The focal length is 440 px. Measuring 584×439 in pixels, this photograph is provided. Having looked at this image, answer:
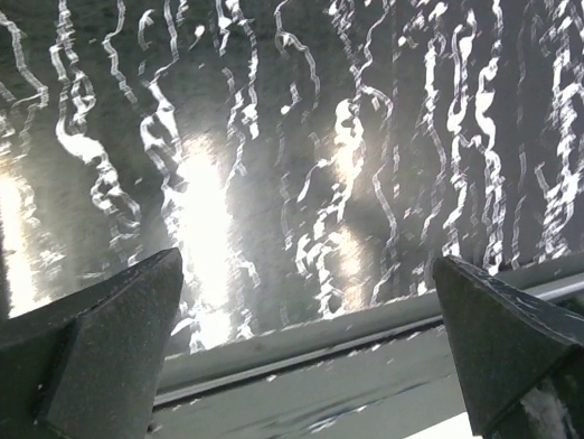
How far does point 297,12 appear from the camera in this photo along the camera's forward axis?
35.8cm

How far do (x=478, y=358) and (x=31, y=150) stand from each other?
1.011 ft

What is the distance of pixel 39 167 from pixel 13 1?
10.7cm

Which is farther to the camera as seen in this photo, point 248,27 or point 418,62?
point 418,62

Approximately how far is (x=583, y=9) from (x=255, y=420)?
1.908ft

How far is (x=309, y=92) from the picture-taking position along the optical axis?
37.4 cm

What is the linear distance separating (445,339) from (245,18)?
1.270 feet

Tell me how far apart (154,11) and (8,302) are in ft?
0.76

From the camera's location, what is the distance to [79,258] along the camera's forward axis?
1.076ft

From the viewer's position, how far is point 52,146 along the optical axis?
0.31 m

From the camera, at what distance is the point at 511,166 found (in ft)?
1.58

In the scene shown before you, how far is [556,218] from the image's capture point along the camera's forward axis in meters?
0.53

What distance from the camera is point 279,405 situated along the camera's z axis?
412 mm

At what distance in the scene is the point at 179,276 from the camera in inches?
5.66

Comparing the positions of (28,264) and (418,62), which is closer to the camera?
(28,264)

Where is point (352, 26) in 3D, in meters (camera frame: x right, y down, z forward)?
(0.054, -0.172, 0.379)

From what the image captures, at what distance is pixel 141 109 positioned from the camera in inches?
12.84

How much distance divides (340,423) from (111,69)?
14.97 inches

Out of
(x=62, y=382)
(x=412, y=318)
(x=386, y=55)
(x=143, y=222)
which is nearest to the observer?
(x=62, y=382)

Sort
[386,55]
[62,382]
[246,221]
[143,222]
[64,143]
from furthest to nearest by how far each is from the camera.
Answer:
[386,55] > [246,221] > [143,222] > [64,143] > [62,382]

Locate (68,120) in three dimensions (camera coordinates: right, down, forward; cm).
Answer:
(-15.6, -6.9, 31.0)

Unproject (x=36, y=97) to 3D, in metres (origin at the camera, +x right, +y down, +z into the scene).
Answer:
(-0.173, -0.082, 0.300)

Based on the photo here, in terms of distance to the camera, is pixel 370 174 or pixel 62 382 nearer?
pixel 62 382
